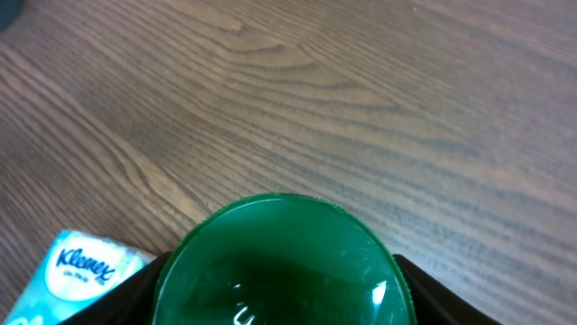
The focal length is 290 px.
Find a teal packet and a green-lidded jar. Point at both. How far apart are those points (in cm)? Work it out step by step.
Teal packet: at (88, 262), depth ≈ 13.4 cm
Green-lidded jar: at (281, 263), depth ≈ 7.3 cm
Difference across the image ≈ 9.3 cm
Depth difference = 13.4 − 7.3 = 6.1 cm
Total distance = √(difference across the image² + depth difference²) = √(9.3² + 6.1²) = 11.1 cm
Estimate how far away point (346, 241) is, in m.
0.073
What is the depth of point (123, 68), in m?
0.216
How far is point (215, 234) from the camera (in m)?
0.075
